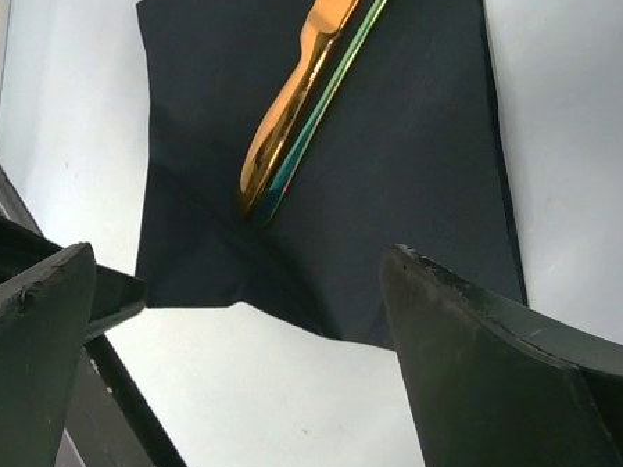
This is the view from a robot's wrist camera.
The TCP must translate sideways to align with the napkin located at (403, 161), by 6.7 centimetres to the right.
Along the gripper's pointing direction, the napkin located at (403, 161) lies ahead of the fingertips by 6.9 centimetres.
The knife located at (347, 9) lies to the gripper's right.
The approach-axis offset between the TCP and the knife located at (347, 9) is 12.1 centimetres.
